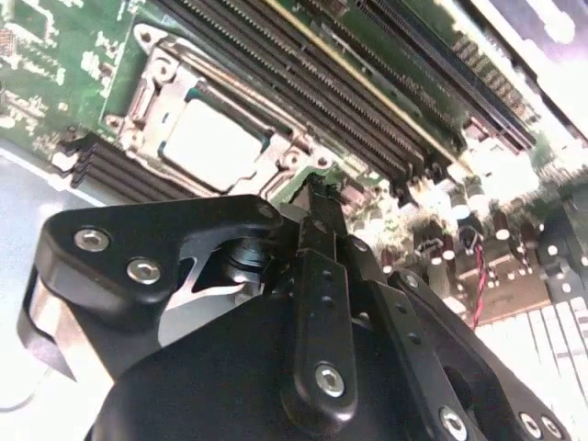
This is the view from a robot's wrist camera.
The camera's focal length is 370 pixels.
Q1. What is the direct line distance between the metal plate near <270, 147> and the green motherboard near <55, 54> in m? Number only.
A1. 0.107

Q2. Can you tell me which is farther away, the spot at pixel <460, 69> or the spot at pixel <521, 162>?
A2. spot at pixel <521, 162>

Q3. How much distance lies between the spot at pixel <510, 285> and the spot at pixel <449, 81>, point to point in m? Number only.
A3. 0.117

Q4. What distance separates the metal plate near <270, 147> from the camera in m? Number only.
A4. 0.171

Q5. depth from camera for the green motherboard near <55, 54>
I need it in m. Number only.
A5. 0.165

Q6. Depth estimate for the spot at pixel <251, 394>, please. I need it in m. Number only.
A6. 0.061

